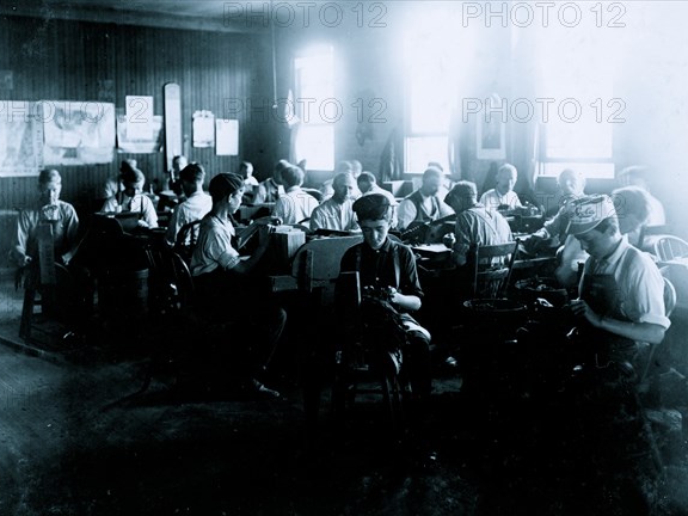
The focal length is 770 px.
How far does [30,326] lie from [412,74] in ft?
20.5

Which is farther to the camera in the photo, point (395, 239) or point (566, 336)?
point (395, 239)

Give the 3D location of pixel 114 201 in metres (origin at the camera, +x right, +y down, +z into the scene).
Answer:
(-2.31, -0.57, 7.68)

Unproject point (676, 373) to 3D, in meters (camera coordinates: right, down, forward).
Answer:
(1.79, 0.62, 4.13)

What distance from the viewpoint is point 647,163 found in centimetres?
758

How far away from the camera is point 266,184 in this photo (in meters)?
9.73

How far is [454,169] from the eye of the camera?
9.80 m

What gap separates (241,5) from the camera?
11.5 meters

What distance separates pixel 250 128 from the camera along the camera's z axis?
521 inches

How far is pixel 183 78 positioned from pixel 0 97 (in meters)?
2.80

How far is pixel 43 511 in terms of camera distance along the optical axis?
3.20 metres

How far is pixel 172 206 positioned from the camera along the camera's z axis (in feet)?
32.2

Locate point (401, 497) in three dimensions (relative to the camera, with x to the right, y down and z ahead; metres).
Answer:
(0.25, 1.03, 3.29)

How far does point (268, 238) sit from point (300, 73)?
27.9 feet

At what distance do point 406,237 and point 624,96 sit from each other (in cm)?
324

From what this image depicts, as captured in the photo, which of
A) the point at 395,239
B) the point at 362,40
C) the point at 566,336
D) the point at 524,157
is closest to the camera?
the point at 566,336

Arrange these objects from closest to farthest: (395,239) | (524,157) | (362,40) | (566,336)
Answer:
(566,336), (395,239), (524,157), (362,40)

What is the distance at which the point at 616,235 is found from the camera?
11.2 feet

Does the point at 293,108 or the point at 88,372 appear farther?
the point at 293,108

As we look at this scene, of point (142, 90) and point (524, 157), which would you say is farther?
point (142, 90)

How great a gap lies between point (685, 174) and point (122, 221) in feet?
16.9

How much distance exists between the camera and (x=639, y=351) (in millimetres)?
3403

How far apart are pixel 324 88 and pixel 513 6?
3.97m
